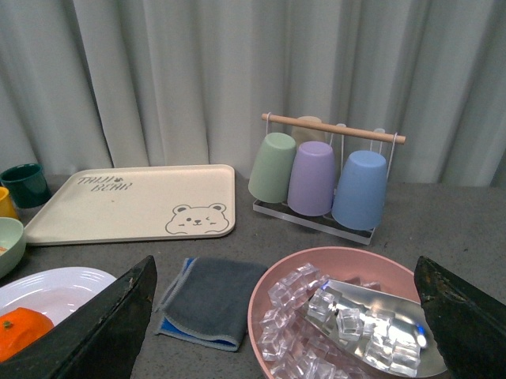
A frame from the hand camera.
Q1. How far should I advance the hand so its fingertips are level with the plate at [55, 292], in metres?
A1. Roughly 0.225m

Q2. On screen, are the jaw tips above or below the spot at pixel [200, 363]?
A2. Above

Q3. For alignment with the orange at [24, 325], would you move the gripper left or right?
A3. Left

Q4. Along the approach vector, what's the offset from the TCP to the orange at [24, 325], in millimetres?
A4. Roughly 143mm

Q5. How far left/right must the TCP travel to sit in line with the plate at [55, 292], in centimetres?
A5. 27.9cm to the left

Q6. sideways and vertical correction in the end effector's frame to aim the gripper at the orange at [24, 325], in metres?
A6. 0.255m to the left, 0.222m down

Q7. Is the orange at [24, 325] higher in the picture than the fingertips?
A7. No

